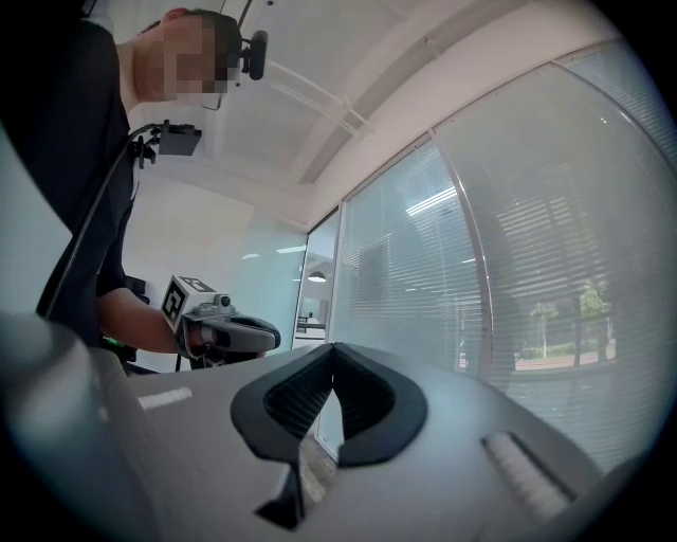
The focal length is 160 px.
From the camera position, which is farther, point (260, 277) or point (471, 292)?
point (260, 277)

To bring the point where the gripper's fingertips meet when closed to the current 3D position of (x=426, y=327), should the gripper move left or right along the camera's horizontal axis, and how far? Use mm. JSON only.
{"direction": "right", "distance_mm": 398}

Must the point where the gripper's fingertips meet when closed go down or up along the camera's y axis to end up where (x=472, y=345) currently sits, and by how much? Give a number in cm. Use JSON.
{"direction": "down", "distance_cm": 24.2}

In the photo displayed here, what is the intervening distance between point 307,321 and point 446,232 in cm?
172.9

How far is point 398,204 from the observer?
3.039 feet

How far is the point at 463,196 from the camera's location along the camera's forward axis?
0.583 metres

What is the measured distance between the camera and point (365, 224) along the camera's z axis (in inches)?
45.55

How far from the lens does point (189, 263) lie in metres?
1.392

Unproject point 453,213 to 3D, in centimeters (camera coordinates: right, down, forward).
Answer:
(53.4, -23.0, 62.1)

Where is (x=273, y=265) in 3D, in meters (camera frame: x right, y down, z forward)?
(-0.763, 0.019, 1.869)

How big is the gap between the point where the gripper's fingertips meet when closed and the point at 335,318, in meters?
1.103

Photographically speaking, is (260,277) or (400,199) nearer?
(400,199)

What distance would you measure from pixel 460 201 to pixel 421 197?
233 mm

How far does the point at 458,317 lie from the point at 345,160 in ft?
6.348

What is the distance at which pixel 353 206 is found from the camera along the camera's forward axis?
134.2 cm

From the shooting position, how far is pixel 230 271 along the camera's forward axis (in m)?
1.600

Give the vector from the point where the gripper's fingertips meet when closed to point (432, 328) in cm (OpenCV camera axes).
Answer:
(41.1, 22.2, 48.5)

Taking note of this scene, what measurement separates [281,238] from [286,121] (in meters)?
1.639

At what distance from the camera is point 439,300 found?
1.970ft

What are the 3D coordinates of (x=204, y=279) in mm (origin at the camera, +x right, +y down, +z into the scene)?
(-1422, 178, 1444)

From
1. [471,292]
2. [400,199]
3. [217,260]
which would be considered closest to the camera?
[471,292]

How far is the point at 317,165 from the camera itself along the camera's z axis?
2.239 meters

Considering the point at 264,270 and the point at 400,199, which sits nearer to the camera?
the point at 400,199

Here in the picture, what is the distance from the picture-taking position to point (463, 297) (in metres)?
0.515

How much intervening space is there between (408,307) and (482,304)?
0.329 metres

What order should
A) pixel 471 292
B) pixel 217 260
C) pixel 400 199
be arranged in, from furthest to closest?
pixel 217 260 > pixel 400 199 > pixel 471 292

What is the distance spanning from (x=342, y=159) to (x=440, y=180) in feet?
4.966
